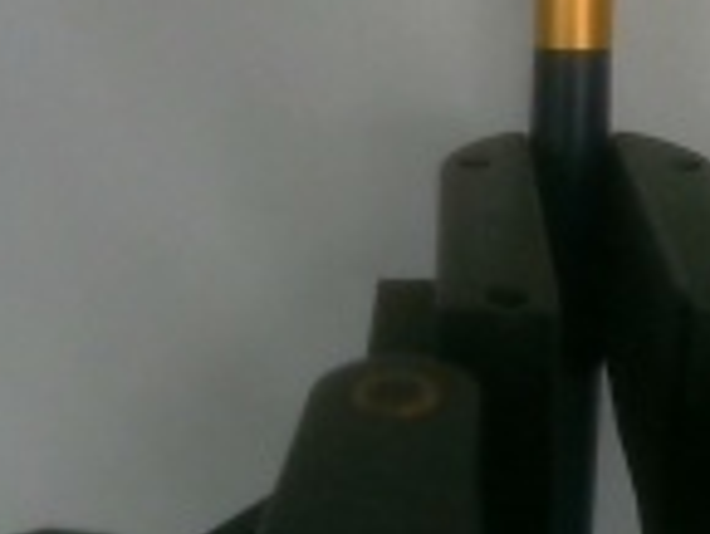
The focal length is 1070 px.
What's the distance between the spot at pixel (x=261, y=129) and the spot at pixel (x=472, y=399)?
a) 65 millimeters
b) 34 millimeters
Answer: a)
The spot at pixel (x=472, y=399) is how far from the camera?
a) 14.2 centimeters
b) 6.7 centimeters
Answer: b)
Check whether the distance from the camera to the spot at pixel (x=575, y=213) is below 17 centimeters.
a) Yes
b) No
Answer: a)
